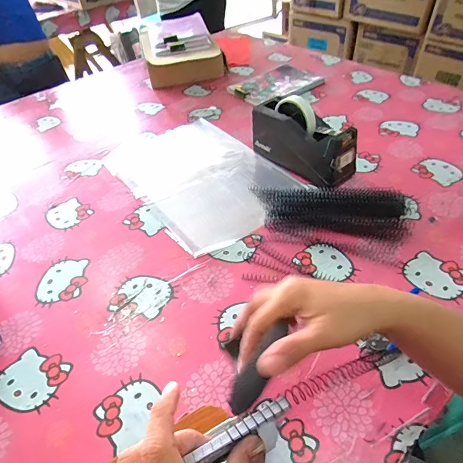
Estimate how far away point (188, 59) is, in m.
0.985
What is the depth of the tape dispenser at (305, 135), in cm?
64.3
